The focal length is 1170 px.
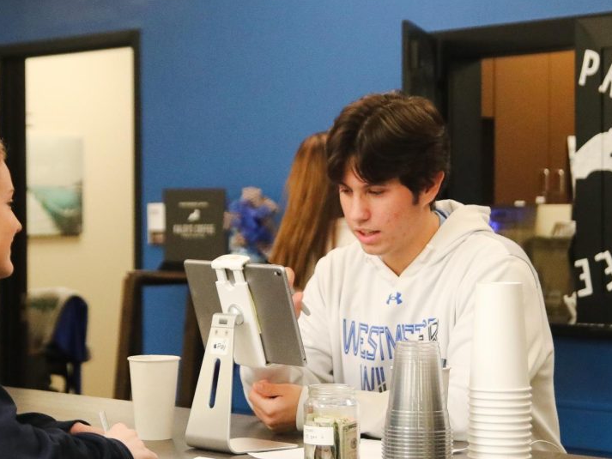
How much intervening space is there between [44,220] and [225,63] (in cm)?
267

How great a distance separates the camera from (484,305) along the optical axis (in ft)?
5.85

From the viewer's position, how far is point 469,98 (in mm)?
4182

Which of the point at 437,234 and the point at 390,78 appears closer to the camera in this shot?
the point at 437,234

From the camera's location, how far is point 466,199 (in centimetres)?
417

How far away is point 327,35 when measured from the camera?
14.5 ft

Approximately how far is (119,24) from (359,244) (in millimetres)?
2877

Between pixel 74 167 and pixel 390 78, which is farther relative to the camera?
pixel 74 167

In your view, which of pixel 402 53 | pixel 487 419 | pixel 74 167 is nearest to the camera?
pixel 487 419

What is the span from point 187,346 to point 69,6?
185 cm

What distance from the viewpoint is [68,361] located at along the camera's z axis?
571cm

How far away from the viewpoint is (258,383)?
220cm

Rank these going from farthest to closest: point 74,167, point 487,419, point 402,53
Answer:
point 74,167 > point 402,53 > point 487,419

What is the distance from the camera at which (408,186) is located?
2320 mm

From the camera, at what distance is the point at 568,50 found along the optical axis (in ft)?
12.9

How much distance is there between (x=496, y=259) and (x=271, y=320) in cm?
48

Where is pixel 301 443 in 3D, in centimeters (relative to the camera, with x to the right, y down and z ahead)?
(-1, 39, 214)

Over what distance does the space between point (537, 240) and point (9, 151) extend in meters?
2.81

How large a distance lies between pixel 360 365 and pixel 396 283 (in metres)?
0.19

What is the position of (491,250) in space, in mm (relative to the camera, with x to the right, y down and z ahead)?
(358, 40, 2278)

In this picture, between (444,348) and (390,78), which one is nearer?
(444,348)

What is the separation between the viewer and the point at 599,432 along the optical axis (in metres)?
3.76

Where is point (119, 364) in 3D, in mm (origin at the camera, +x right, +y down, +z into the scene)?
(-696, 504, 4343)
